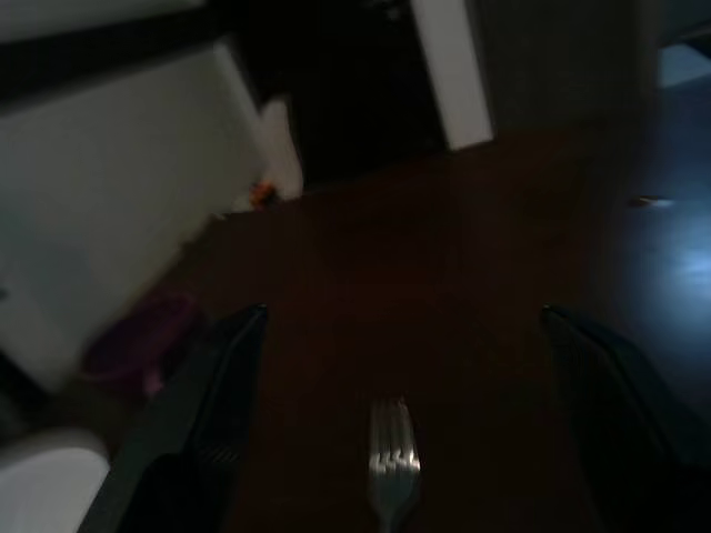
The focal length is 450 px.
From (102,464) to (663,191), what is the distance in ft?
1.452

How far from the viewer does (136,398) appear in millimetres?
312

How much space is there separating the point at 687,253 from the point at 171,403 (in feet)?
1.100

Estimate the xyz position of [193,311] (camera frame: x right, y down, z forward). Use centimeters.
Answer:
(-12.0, 3.6, 32.9)

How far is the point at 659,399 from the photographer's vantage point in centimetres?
7.2

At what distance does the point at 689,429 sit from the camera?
0.067 meters

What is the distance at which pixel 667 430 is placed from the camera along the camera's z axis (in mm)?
67

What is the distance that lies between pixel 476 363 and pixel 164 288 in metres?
0.422

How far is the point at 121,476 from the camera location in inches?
2.43

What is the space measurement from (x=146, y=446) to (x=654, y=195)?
1.358ft

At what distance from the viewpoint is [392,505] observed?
0.205 meters

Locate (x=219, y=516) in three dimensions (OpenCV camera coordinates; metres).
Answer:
(-0.023, 0.042, 0.073)

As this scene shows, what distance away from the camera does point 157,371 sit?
0.298 m

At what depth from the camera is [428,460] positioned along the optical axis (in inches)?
9.07

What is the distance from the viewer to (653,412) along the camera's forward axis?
0.228 ft

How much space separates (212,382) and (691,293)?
295mm

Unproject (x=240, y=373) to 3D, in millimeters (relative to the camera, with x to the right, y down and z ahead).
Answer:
(-23, 22, 87)
